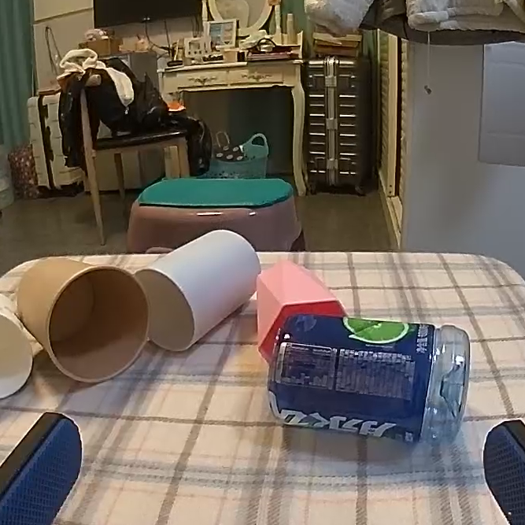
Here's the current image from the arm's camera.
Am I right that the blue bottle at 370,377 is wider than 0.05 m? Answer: Yep.
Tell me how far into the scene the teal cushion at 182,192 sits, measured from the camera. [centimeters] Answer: 94.0 cm.
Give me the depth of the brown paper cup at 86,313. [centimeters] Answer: 38.0 cm.
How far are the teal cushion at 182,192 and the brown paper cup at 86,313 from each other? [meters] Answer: 0.596 m.
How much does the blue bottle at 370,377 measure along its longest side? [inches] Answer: 4.1 in.
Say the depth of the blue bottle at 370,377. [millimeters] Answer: 247 mm.
